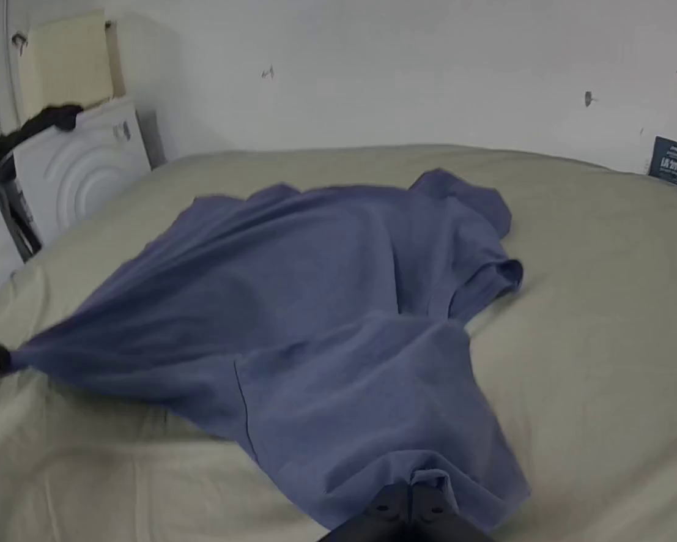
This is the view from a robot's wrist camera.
**Question:** If I drew a straight line from point (399, 258) to point (671, 385), how long would it be (centimetres)? Spell it out.
**Answer:** Twenty-nine centimetres.

**Question:** Is point (671, 385) more remote from the camera than point (399, 258)? Yes or no?
**Answer:** No.

**Question:** Point (641, 519) or point (623, 148): which one is nearer the camera?
**Answer:** Point (641, 519).

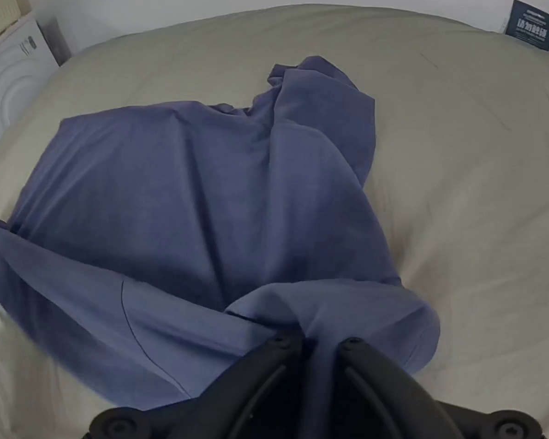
**Question:** If I drew a straight line from point (455, 307) to point (499, 311), how long would it be (centimetres)? Spell it out.
**Answer:** Four centimetres.

**Question:** Is point (183, 276) more remote from the camera than point (375, 62)? Yes or no?
**Answer:** No.

**Question:** Point (499, 311) or point (466, 141): which one is nearer the camera?
**Answer:** Point (499, 311).

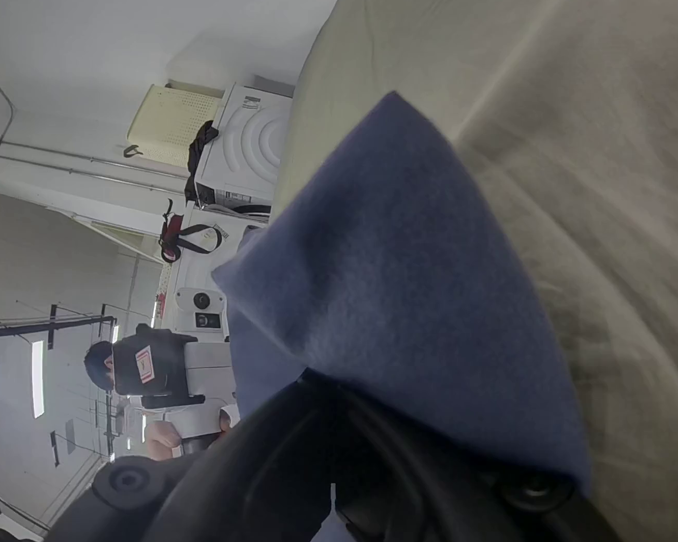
**Question:** If I drew a straight line from point (302, 54) to point (274, 20), how long would it be (centimetres)? Spell it out.
**Answer:** Twenty-two centimetres.

**Question:** Is point (467, 61) more remote from the camera than point (169, 56)? Yes or no?
**Answer:** No.

